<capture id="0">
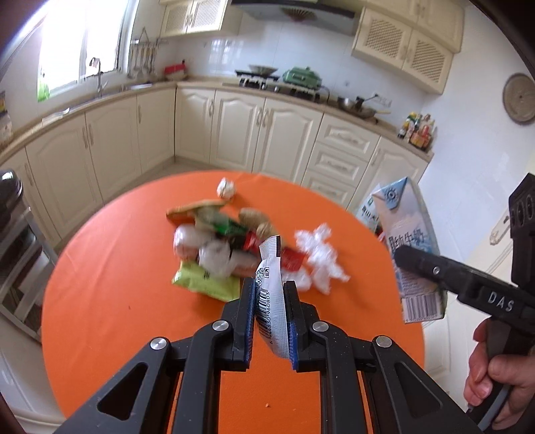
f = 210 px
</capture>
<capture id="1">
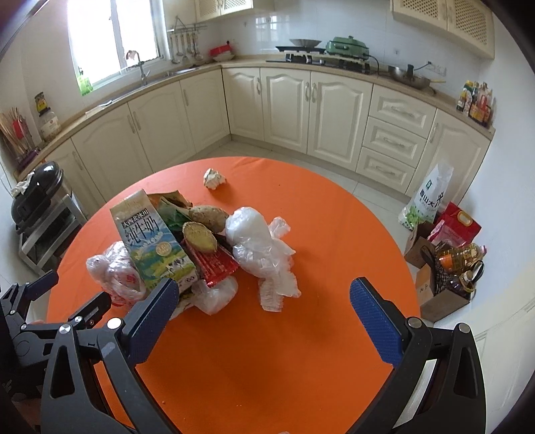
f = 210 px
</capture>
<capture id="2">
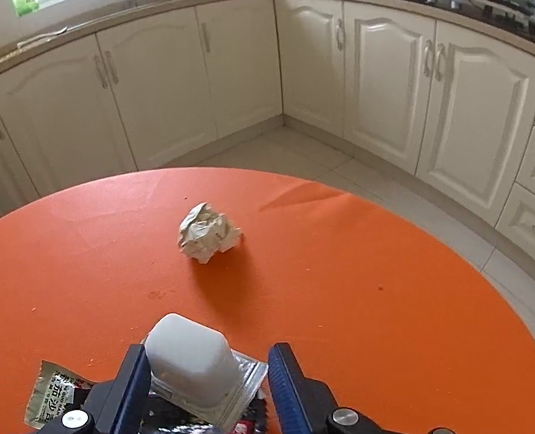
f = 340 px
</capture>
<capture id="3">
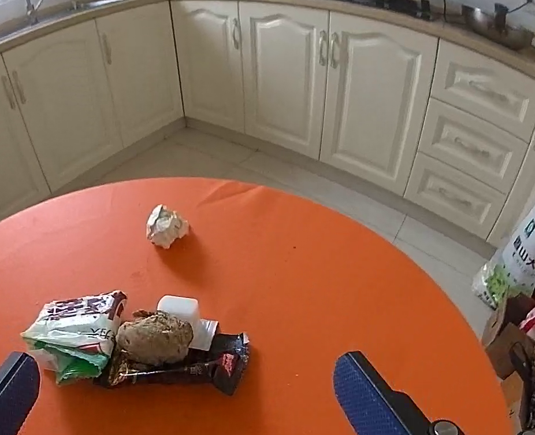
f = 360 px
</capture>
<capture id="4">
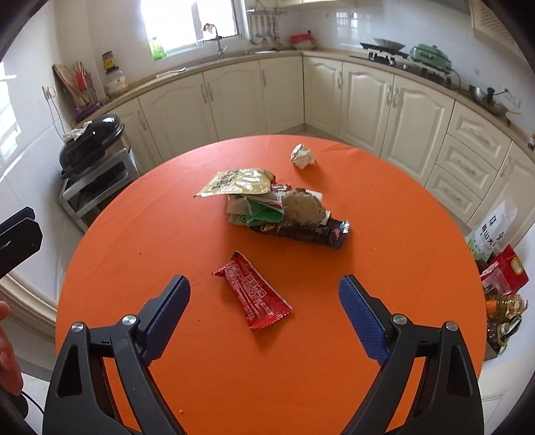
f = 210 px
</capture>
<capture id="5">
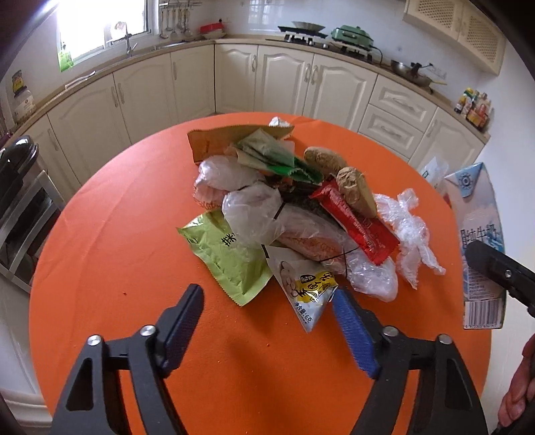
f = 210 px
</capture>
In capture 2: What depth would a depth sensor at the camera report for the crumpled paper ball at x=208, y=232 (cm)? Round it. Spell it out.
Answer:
nineteen centimetres
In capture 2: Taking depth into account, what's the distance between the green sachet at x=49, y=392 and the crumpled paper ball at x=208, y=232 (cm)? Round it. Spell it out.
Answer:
twelve centimetres
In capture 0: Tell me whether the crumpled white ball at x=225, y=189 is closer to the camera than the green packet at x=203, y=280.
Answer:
nope
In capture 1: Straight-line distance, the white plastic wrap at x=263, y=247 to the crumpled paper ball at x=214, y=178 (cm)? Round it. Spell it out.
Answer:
seventeen centimetres
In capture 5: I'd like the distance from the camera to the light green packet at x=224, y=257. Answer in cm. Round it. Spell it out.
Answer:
fourteen centimetres
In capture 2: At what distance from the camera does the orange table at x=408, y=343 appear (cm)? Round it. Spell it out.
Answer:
sixteen centimetres
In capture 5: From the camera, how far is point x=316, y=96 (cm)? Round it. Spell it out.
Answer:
one hundred thirteen centimetres
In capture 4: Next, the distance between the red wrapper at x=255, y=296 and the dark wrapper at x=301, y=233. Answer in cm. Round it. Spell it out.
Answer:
seven centimetres
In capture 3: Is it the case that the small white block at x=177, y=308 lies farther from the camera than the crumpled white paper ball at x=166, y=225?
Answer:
nope
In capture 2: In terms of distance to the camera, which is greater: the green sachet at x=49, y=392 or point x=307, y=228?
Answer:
point x=307, y=228
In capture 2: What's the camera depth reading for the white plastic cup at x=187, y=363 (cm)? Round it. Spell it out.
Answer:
eleven centimetres
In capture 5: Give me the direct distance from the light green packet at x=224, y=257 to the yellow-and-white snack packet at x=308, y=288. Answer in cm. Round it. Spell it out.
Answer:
six centimetres
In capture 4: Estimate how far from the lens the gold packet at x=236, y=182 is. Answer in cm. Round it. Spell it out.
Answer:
twenty-two centimetres
